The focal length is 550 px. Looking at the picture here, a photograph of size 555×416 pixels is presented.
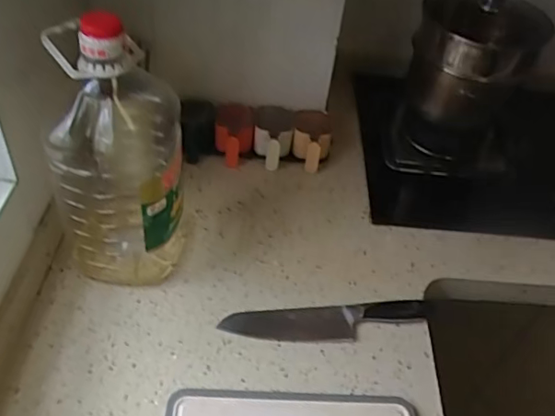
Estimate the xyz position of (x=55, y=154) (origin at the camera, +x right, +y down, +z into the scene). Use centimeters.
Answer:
(-24.1, -5.8, 59.5)

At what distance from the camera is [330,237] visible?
83.6 cm

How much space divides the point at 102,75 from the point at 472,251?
1.914 feet

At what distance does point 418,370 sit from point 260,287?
23.3cm

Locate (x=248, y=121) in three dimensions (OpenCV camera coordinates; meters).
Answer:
(-0.049, -0.143, 0.912)

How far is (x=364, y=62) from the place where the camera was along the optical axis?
3.816 feet

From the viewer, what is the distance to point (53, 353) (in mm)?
663

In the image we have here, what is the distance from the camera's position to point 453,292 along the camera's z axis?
0.811m

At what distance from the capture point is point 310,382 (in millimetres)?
667

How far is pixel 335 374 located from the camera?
67.9cm

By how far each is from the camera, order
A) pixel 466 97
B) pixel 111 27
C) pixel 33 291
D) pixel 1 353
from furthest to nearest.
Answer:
pixel 466 97
pixel 33 291
pixel 1 353
pixel 111 27

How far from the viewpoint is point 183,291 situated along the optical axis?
0.745 m

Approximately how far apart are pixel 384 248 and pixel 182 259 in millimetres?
301

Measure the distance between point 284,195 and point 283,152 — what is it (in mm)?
84

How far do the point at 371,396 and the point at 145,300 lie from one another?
31.4 cm

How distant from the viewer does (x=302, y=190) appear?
90.4cm

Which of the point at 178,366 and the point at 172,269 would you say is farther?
the point at 172,269

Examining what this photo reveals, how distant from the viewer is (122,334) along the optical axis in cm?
69.0

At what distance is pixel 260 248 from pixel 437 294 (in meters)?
0.269

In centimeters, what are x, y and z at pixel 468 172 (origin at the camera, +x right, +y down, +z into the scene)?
(33.5, -6.2, 95.7)

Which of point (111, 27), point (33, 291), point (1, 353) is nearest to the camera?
point (111, 27)

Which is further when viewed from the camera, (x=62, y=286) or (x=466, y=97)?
(x=466, y=97)

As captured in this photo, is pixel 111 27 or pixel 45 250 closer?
pixel 111 27
